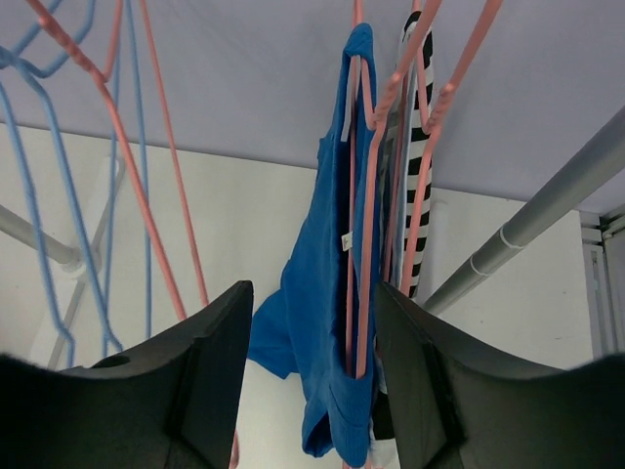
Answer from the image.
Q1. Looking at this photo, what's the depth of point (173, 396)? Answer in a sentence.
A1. Point (173, 396) sits about 6.6 cm away.

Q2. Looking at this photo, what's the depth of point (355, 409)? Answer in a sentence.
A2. Point (355, 409) sits about 19.2 cm away.

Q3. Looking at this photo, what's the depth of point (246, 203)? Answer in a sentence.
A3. Point (246, 203) sits about 62.5 cm away.

